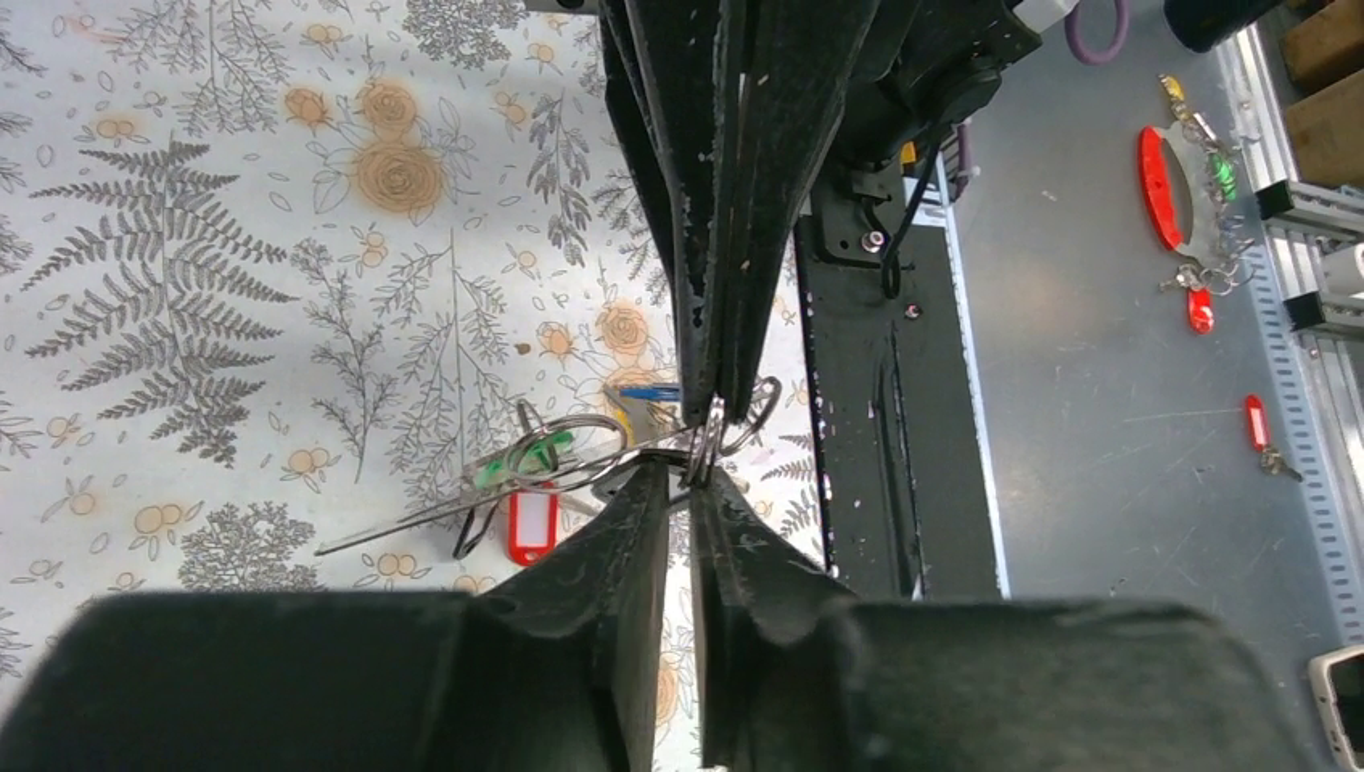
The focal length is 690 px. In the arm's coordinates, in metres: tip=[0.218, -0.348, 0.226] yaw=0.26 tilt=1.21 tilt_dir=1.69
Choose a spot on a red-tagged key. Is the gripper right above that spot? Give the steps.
Red-tagged key: at (533, 518)
Spot straight below the gripper: (532, 554)
Gap right in the picture ≈ -0.003 m
Gap up in the picture ≈ 0.015 m
Picture right, in the arm's axes = (cos(yaw), sin(yaw)) = (cos(0.26), sin(0.26)) = (0.966, 0.257)
Picture up, in the arm's axes = (-sin(yaw), cos(yaw)) = (-0.257, 0.966)
Move = gap right × picture right + gap up × picture up = -0.003 × (0.966, 0.257) + 0.015 × (-0.257, 0.966) = (-0.007, 0.014) m
Goal = tip + move = (0.218, -0.348) + (-0.007, 0.014) = (0.211, -0.334) m
Length of the move = √((-0.007)² + 0.014²) = 0.016 m
Lined up (within 0.02 m)? 0.016 < 0.02, so yes
